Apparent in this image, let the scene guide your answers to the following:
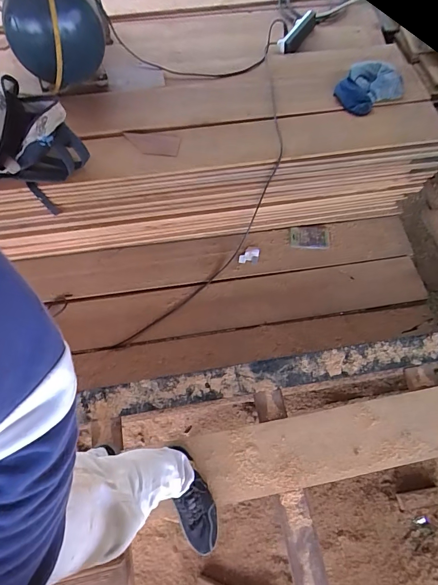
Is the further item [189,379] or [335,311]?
[335,311]

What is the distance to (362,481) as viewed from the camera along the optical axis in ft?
6.319

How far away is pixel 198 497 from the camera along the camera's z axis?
0.972 meters

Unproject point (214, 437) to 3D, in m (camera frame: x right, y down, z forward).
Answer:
(-0.012, 0.431, 1.096)

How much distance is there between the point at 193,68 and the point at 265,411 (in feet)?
4.440

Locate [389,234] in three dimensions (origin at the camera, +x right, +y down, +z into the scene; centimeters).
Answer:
(71.7, -24.5, 154.9)

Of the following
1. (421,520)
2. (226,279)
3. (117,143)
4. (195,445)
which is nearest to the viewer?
(195,445)

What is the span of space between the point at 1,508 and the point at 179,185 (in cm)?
112.2

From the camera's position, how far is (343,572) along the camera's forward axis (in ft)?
5.808

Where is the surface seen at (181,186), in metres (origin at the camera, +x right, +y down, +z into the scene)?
(-0.129, -0.363, 1.259)

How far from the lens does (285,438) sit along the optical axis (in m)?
1.100

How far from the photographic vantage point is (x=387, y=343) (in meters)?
1.260

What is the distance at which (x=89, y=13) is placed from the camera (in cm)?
127.4

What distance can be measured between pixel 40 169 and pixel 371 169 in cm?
117.0

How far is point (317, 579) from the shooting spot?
38.72 inches

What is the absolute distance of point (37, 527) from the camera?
28.6 cm

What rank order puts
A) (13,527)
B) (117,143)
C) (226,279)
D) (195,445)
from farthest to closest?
(226,279)
(117,143)
(195,445)
(13,527)

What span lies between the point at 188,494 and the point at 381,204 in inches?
51.54

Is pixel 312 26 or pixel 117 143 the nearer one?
pixel 117 143

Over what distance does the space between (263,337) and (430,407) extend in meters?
0.576

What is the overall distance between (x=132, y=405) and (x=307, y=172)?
3.264 feet

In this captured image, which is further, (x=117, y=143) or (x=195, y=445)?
(x=117, y=143)

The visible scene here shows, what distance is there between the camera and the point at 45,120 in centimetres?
108.4
